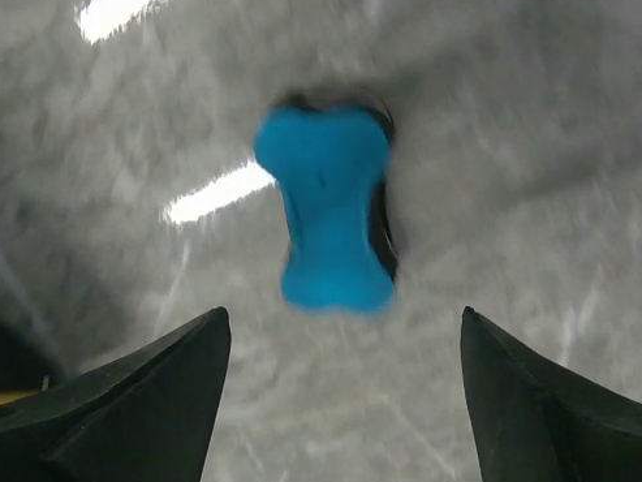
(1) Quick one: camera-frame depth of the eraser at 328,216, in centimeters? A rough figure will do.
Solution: 15 centimeters or so.
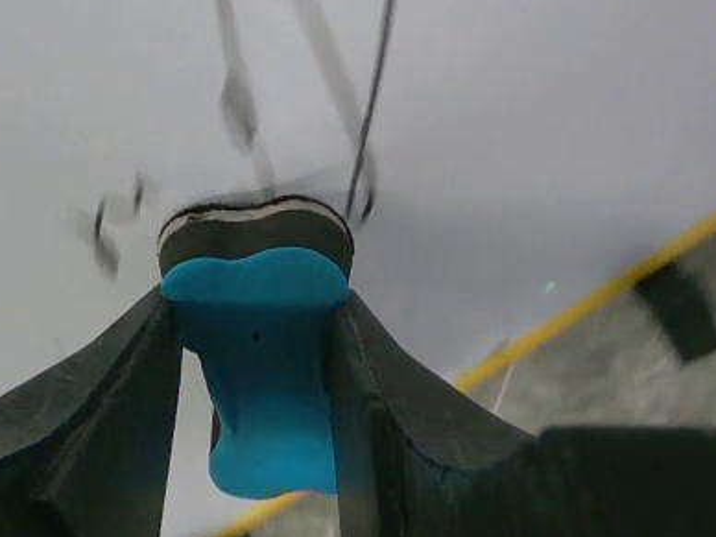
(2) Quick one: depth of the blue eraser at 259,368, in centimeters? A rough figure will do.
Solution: 14 centimeters or so.
